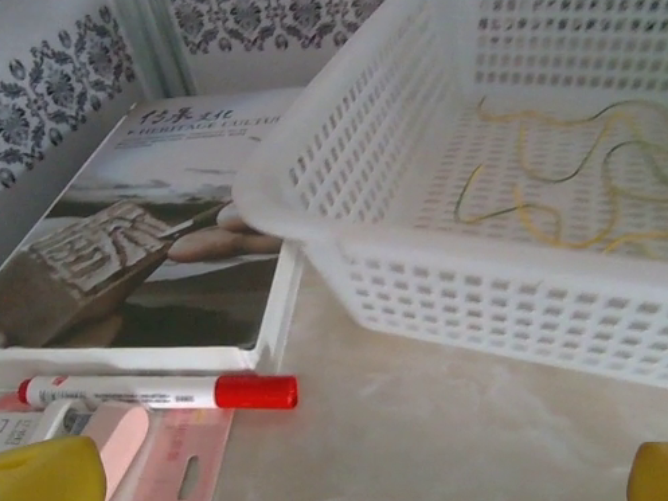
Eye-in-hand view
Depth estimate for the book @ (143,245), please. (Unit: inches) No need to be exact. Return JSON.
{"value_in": 12}
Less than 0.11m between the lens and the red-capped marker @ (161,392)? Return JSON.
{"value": false}
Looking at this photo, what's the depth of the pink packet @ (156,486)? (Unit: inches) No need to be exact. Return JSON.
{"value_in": 9}
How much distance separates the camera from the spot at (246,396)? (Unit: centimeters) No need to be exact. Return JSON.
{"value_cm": 25}
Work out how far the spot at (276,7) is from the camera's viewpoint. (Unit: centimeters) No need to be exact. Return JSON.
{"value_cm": 50}
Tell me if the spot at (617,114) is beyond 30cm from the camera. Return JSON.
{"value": true}
